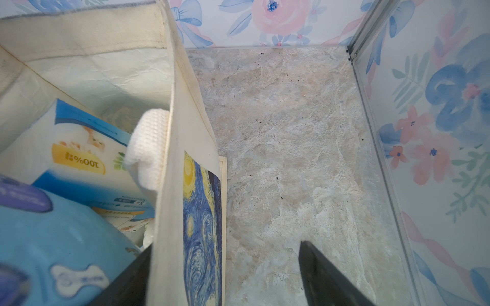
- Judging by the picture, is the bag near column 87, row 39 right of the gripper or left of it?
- Left
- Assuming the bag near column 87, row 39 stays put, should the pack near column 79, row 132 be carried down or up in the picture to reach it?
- Up
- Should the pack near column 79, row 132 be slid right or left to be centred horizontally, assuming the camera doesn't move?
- Right
